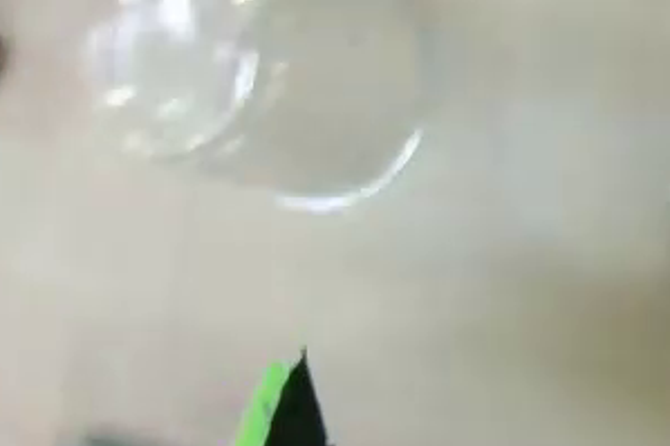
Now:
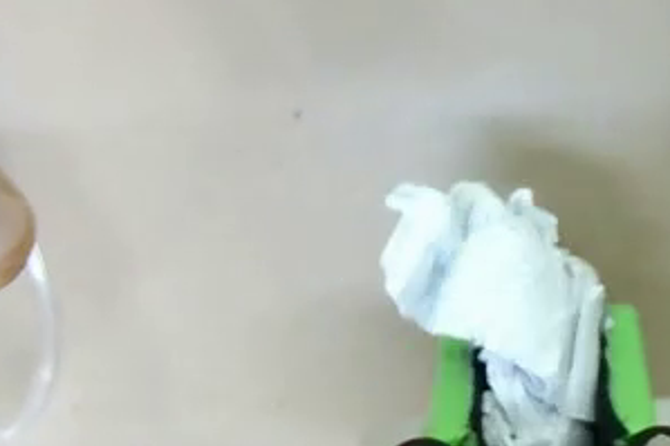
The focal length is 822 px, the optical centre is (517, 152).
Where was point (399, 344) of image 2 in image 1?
out of view
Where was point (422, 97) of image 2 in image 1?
out of view
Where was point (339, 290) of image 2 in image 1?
[651, 138]
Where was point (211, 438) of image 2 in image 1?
[523, 226]
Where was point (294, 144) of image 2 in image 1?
[649, 47]
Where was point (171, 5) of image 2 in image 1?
out of view
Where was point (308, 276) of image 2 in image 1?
[634, 126]
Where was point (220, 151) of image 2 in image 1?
[600, 40]
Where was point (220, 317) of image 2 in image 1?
[564, 142]
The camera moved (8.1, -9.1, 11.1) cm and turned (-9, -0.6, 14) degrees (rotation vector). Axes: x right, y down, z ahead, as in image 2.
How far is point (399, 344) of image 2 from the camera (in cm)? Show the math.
In image 1: out of view, so can't triangulate
Estimated depth ≈ 17.4 cm
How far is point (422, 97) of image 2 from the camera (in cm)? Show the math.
In image 1: out of view, so can't triangulate
Estimated depth ≈ 16.4 cm
